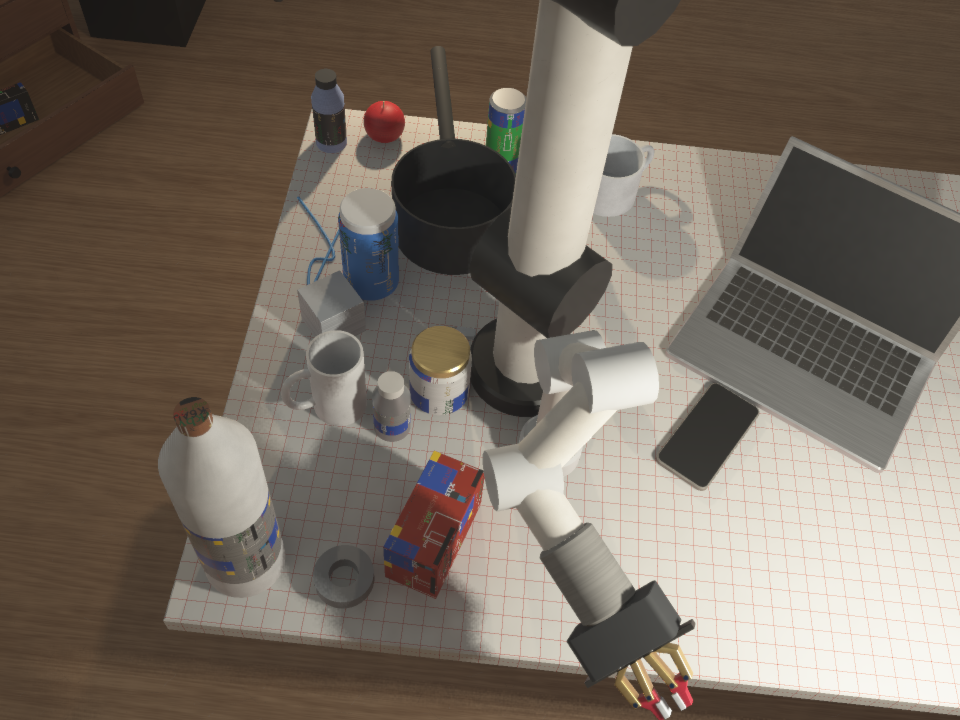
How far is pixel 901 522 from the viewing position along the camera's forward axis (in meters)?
1.12

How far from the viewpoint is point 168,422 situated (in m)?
1.89

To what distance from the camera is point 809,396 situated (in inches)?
47.18

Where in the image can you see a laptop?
[831, 304]

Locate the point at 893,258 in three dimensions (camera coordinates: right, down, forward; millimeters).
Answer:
(535, -131, 1218)

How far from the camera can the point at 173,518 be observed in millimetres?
1771

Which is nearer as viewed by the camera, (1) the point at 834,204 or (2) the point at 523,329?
(2) the point at 523,329

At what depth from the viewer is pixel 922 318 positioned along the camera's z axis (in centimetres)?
122.9

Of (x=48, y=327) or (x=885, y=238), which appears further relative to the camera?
(x=48, y=327)

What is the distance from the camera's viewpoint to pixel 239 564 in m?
0.95

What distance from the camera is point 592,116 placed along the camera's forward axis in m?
0.82

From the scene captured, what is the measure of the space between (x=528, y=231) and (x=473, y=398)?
0.30 meters

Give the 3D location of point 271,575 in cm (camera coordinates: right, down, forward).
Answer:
(-22.4, 23.1, 101.0)

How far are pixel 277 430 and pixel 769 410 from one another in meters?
0.61

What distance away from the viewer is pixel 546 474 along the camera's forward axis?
858 mm

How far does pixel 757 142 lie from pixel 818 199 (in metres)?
1.32

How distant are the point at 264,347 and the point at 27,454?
890 millimetres
